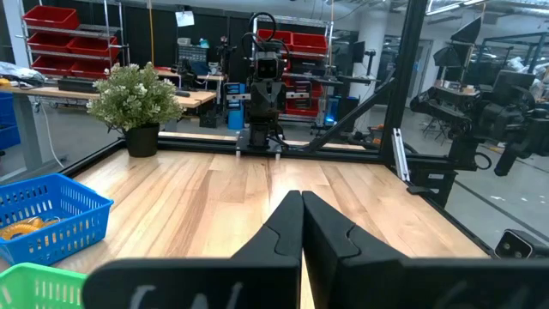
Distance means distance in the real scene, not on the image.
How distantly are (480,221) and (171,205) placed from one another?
9.057 feet

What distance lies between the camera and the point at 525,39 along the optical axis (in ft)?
14.033

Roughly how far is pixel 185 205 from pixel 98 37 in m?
5.045

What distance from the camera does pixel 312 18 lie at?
4.734 meters

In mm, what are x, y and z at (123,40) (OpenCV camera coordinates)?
(-2540, -1920, 4550)

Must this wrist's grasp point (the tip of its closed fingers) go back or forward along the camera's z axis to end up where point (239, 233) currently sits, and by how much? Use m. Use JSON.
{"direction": "forward", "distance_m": 0.313}

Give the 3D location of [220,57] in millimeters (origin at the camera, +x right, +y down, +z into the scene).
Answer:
(-969, -1692, 4737)

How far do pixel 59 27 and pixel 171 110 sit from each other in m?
5.081

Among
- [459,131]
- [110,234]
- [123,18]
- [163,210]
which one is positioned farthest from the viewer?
[123,18]

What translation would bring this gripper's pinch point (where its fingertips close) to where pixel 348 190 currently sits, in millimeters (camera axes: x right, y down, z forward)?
(148, 54, 503)

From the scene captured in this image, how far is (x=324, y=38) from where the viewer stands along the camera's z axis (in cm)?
459.8

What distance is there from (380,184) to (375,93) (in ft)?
0.832

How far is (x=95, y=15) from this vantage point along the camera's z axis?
4.442m

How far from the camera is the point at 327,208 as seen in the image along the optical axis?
87mm

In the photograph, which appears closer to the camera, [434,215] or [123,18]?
[434,215]

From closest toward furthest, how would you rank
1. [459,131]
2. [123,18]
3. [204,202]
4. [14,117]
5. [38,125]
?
[204,202] → [459,131] → [38,125] → [14,117] → [123,18]

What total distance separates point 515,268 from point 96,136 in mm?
4050

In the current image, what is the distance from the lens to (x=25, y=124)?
7.664 feet

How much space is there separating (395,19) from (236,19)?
2.587 meters

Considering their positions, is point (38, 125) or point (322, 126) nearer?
point (38, 125)

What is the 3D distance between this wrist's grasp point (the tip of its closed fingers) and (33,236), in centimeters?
33.8

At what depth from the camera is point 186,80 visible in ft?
12.407

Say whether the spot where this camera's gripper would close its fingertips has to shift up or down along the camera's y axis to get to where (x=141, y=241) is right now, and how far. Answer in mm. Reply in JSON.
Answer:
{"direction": "down", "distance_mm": 99}

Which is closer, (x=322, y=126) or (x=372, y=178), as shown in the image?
(x=372, y=178)

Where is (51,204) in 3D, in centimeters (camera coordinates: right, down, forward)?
(-34.8, 7.4, 42.5)

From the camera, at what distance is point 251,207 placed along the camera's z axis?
503 mm

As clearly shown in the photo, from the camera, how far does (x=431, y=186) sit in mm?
810
